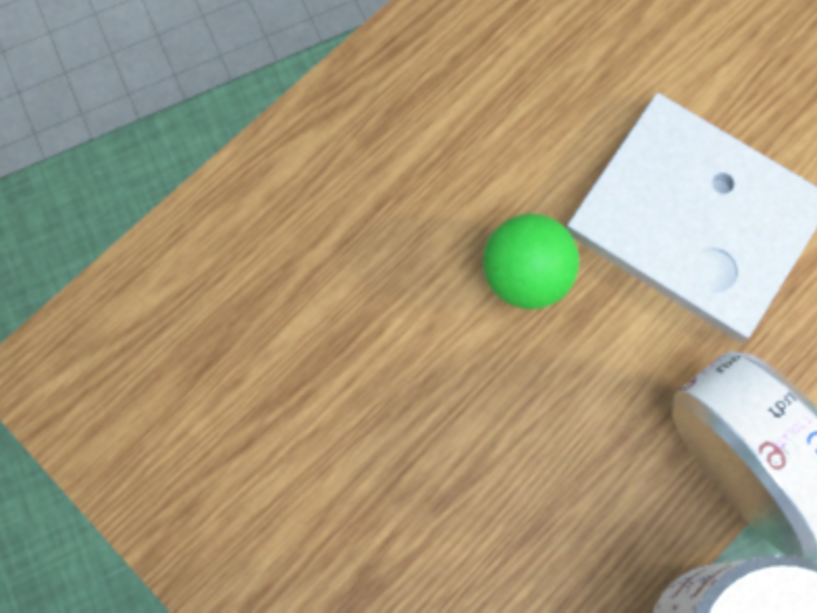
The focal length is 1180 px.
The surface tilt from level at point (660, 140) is 0°.
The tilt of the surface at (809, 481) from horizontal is 21°.
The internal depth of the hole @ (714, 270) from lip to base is 0.4 cm.
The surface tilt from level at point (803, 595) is 0°.
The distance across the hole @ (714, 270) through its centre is 2.1 cm.
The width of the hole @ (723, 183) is 1.1 cm.
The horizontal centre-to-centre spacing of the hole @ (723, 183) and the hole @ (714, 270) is 4.2 cm.
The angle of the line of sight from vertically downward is 14°.
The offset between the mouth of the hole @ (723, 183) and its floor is 1.2 cm.
